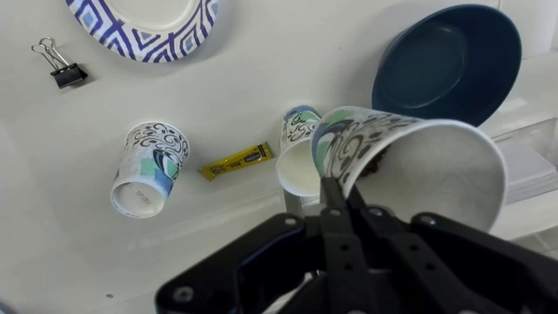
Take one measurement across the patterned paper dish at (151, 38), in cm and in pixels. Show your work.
Real size ≈ 12.4 cm
Edge pixels: (87, 31), (209, 31)
Size in the image = 209 - 87 = 122 px
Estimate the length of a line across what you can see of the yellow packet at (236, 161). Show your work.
Real size ≈ 11.1 cm
Edge pixels: (202, 174), (269, 149)
Size in the image = sqrt((269 - 202)^2 + (174 - 149)^2) = 72 px
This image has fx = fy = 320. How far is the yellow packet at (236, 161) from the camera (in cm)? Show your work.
Depth = focal length * real size / size in the image = 320 * 11.1 / 72 = 49.3 cm
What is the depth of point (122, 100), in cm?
41.6
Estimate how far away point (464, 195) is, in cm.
17.0
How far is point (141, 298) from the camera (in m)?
0.686
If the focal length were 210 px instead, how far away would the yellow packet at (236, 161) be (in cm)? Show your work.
Depth = focal length * real size / size in the image = 210 * 11.1 / 72 = 32.4 cm
